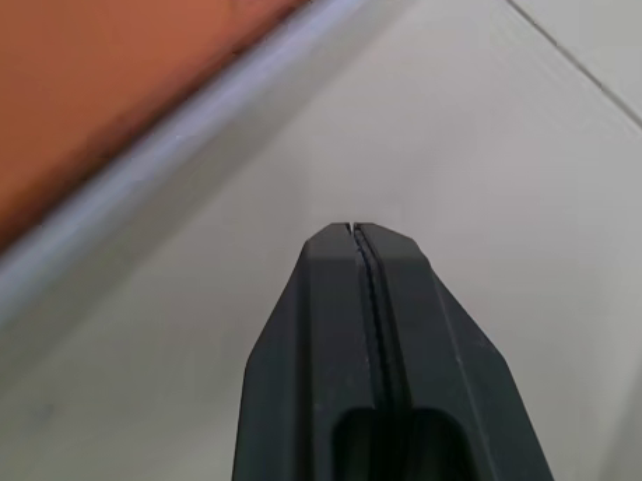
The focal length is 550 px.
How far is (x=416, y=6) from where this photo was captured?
141 millimetres

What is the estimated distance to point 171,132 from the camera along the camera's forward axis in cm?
10.8

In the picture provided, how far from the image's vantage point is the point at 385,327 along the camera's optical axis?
6.9 cm

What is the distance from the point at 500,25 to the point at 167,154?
102 millimetres

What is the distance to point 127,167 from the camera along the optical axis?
0.339 feet

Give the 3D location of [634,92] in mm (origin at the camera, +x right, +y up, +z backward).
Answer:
(94, 44, -164)

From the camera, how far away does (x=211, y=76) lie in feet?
0.366

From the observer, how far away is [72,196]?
0.096 meters

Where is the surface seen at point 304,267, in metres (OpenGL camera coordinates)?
(-0.002, -0.004, -0.076)

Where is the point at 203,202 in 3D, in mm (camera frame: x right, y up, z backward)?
(-23, 8, -109)

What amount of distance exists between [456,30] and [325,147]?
5.6 cm

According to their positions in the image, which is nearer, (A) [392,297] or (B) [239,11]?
(A) [392,297]

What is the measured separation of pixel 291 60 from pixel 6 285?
7.4cm

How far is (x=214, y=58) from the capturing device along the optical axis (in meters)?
0.109

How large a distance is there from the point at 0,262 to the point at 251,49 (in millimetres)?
65

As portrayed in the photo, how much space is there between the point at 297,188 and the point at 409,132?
3.4 centimetres

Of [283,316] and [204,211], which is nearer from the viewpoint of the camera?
[283,316]

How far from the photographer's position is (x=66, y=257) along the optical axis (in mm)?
98

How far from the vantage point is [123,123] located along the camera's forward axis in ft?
0.325

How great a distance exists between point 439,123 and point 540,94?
3.7cm
